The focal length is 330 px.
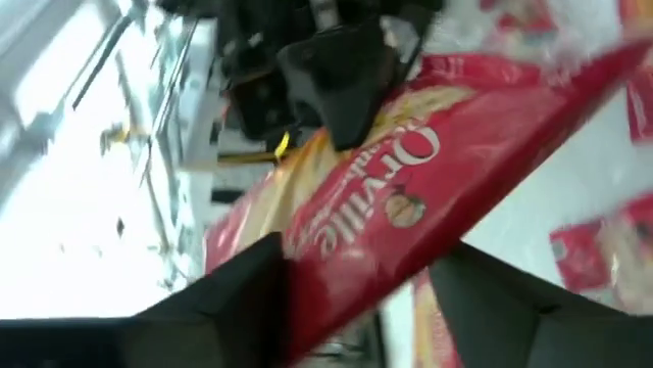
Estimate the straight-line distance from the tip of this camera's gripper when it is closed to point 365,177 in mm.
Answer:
26

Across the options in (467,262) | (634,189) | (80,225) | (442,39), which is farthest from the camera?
(80,225)

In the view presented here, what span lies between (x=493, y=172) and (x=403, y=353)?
19.94 inches

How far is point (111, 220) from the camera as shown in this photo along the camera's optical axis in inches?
126.31

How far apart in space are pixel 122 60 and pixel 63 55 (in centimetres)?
61.9

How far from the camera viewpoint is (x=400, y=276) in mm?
78

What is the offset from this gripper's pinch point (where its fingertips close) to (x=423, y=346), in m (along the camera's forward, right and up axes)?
(0.325, 0.115, -0.191)

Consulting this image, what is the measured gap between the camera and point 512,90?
0.304 ft

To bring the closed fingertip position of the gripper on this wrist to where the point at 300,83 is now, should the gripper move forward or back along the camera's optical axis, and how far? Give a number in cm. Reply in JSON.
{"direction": "forward", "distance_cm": 7.5}

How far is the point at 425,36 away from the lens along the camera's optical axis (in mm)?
538

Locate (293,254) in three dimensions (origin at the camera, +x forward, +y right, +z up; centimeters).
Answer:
(9.3, -1.0, -1.9)

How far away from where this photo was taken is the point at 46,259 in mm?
2758

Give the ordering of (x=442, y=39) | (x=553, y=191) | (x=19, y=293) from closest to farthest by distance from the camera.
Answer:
(x=553, y=191)
(x=442, y=39)
(x=19, y=293)

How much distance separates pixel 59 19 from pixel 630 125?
406.0cm

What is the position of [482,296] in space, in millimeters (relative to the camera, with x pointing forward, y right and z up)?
(74, 35, -25)

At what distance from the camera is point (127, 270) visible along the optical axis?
318.5 cm

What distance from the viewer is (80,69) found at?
317.4 cm

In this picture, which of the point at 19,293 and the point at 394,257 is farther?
the point at 19,293

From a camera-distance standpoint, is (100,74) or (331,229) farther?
(100,74)

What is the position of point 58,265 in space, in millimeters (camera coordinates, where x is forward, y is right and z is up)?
(2811, -2326, -670)

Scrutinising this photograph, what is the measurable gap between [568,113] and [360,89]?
4.15 inches

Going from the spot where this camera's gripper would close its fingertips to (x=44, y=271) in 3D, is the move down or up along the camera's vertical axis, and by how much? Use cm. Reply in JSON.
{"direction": "down", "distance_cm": 68.4}

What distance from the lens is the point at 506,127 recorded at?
85mm

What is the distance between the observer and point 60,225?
2.887 meters

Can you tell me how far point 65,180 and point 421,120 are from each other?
376.0 cm

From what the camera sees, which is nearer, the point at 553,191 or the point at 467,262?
the point at 467,262

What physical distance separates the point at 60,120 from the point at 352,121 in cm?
381.6
